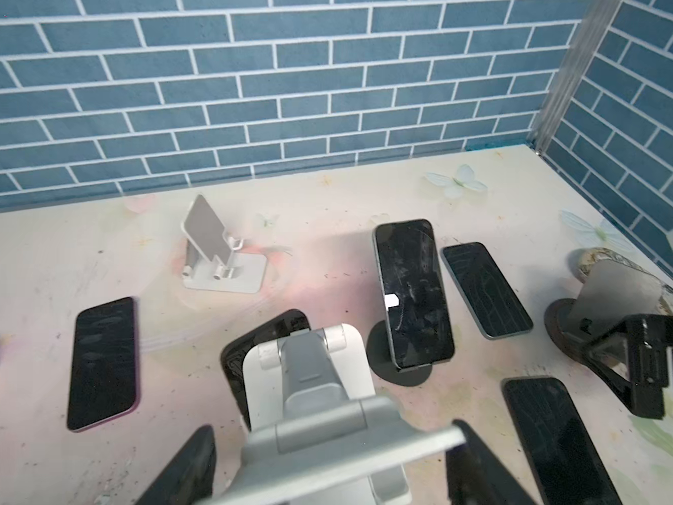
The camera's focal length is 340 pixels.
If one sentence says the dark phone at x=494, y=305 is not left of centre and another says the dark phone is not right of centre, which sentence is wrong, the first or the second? the second
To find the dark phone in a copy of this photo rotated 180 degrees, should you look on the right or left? left
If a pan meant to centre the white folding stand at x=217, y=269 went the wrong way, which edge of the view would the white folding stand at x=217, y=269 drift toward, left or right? left
